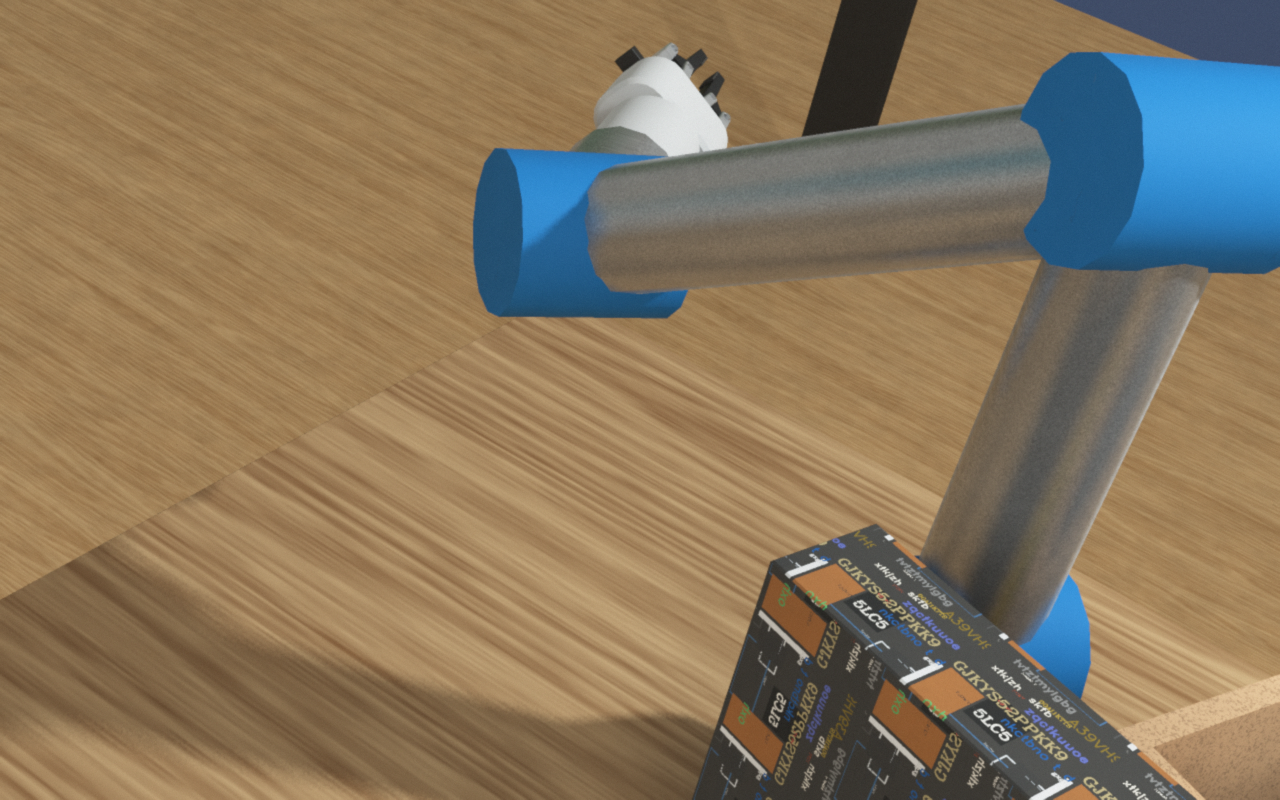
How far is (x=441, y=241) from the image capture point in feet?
10.40

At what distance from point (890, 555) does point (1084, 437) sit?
0.13 m

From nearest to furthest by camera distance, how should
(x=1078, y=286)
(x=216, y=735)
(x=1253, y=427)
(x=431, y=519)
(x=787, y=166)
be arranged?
1. (x=1078, y=286)
2. (x=787, y=166)
3. (x=216, y=735)
4. (x=431, y=519)
5. (x=1253, y=427)

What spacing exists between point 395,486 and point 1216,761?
513 mm

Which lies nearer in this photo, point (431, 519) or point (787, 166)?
point (787, 166)

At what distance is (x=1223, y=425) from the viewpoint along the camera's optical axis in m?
3.23

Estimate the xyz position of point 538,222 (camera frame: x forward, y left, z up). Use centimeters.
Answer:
(82.0, 4.8, 8.5)

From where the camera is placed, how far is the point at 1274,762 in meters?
0.85

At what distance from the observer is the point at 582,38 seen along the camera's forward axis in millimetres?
4126

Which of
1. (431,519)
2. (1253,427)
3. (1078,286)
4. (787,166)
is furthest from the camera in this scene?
(1253,427)

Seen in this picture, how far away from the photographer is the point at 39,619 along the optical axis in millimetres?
914

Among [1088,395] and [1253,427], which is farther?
[1253,427]

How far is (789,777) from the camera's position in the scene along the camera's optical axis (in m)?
0.63

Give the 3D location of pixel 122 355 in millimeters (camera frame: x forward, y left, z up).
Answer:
(2662, 800, 69)

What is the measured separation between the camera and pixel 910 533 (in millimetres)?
1151

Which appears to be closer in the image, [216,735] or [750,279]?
[750,279]

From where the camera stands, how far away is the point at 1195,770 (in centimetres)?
79.9

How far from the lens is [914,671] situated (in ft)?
1.90

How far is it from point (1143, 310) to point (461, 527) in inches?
19.57

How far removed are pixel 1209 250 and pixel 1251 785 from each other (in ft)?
1.06

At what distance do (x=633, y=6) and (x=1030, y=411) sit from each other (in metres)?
3.79

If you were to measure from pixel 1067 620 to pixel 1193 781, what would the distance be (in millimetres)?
97

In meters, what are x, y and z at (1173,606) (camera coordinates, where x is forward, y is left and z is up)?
(2.711, -0.840, -0.325)
